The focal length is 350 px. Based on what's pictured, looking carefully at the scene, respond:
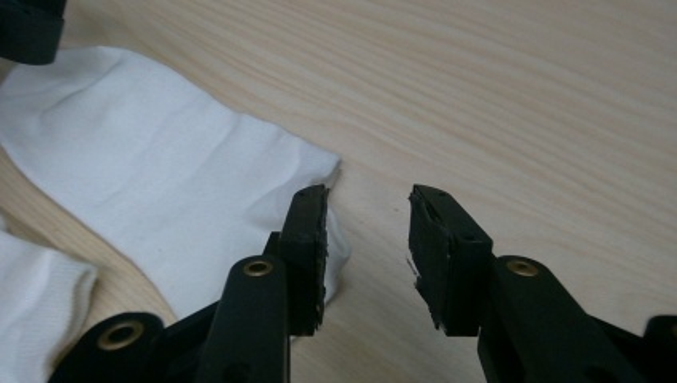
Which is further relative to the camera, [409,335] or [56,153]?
[56,153]

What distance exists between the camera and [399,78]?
0.185 metres

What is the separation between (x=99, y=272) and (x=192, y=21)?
150 mm

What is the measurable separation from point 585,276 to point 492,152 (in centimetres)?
6.4

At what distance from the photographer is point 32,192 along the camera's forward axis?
0.154 m

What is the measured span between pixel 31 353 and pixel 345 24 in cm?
20.7

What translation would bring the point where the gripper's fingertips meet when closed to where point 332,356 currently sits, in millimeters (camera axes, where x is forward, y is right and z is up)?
(12, -11, -53)

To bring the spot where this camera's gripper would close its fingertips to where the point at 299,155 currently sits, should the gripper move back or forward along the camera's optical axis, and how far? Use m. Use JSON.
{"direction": "forward", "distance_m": 0.050}

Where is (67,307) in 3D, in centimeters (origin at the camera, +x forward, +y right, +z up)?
(12.2, -9.6, -4.1)

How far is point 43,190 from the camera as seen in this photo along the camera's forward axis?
0.506 ft

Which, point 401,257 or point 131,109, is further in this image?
point 131,109

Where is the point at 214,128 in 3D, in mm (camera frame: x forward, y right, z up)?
(170, -60, 31)

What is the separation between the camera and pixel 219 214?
0.149 metres

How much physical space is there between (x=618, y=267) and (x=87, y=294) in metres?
0.207

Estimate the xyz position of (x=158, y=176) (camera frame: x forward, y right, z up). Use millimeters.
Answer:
(158, -82, 7)

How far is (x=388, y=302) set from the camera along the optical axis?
13.3 cm

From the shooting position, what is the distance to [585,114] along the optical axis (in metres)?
0.174

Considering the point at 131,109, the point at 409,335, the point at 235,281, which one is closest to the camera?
the point at 235,281

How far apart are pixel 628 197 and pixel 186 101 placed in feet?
0.704

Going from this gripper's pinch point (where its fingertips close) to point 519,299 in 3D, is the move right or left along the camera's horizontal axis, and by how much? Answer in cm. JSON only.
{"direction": "right", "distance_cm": 2.3}

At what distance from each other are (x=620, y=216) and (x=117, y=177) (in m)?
0.224

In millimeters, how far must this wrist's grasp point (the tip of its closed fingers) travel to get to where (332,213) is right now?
38

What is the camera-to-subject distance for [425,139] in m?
0.167

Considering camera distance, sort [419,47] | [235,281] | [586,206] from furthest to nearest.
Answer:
[419,47]
[586,206]
[235,281]

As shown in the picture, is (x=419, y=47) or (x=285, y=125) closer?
(x=285, y=125)

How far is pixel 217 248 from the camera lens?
14.2cm

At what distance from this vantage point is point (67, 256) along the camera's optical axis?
134 mm
